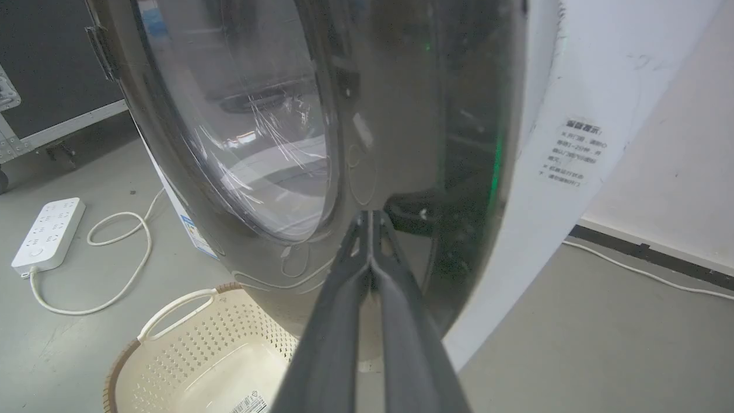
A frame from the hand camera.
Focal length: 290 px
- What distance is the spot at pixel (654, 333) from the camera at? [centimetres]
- 60.9 centimetres
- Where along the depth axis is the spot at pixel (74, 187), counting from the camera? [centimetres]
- 85.1 centimetres
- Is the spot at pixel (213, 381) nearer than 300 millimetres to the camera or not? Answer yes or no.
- No
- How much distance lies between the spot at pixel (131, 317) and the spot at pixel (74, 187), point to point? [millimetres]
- 612 millimetres
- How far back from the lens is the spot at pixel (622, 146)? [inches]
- 7.2 inches
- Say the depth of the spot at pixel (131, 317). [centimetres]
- 55.6 centimetres
